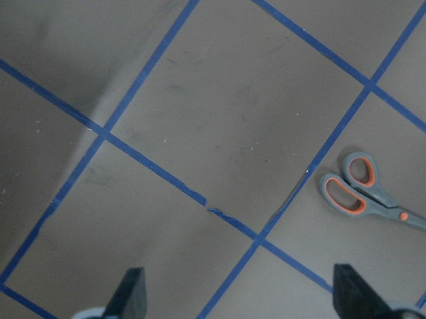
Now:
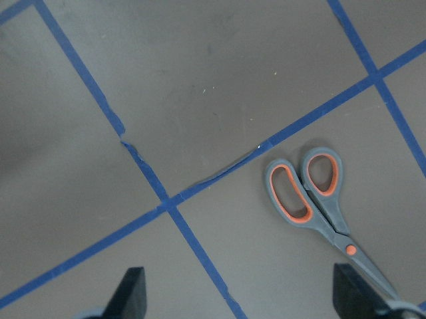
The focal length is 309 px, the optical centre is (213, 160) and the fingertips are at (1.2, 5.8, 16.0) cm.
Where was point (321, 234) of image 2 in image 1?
[378, 214]
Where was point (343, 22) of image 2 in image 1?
[331, 56]
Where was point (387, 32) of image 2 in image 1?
[365, 50]
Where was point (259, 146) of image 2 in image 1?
[307, 170]
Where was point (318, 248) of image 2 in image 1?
[379, 225]
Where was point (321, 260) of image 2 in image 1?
[384, 232]
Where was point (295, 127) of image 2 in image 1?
[327, 146]
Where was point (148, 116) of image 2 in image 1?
[219, 183]
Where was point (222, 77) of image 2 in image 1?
[260, 133]
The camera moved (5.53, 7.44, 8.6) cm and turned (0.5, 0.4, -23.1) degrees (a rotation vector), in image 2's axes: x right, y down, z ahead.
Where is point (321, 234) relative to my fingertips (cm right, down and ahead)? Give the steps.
In image 1: (378, 214)
Lens distortion: small
With the camera's turn undone = (378, 214) rotated by (-0.5, -0.4, 23.1) degrees = (341, 276)
Shift in y = 276 − 234 = 42 px
Pixels from centre = 276 − 160 = 116 px
Depth = (focal length × move down − pixels from centre × move ahead) ÷ shift = (309 × 7.44 − 116 × 8.6) ÷ 42 = (2298.96 − 997.6) ÷ 42 = 1301.36 ÷ 42 = 31.0 cm
Right of the camera = (x − centre x) × depth ÷ focal length = (321 − 213) × 31.0 ÷ 309 = 10.8 cm
Down from the camera = (y − centre y) × depth ÷ focal length = (234 − 160) × 31.0 ÷ 309 = 7.4 cm
From the fingertips = (right, down, depth) − fingertips = (10.8, 7.4, 31.0) − (1.2, 5.8, 16.0) = (9.6, 1.6, 15.0) cm
Is that point where the fingertips would close? no
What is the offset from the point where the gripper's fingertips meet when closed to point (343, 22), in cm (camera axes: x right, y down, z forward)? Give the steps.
In image 1: (331, 56)
Lens distortion: small
With the camera's turn undone = (331, 56) rotated by (-0.5, -0.4, 23.1) degrees = (359, 113)
Shift in y = 113 − 22 = 91 px
Pixels from centre = 113 − 160 = -47 px
Depth = (focal length × move down − pixels from centre × move ahead) ÷ shift = (309 × 7.44 − (-47) × 8.6) ÷ 91 = (2298.96 − (-404.2)) ÷ 91 = 2703.16 ÷ 91 = 29.7 cm
Right of the camera = (x − centre x) × depth ÷ focal length = (343 − 213) × 29.7 ÷ 309 = 12.5 cm
Down from the camera = (y − centre y) × depth ÷ focal length = (22 − 160) × 29.7 ÷ 309 = -13.3 cm
From the fingertips = (right, down, depth) − fingertips = (12.5, -13.3, 29.7) − (1.2, 5.8, 16.0) = (11.3, -19.1, 13.7) cm
Is that point where the fingertips would close? no
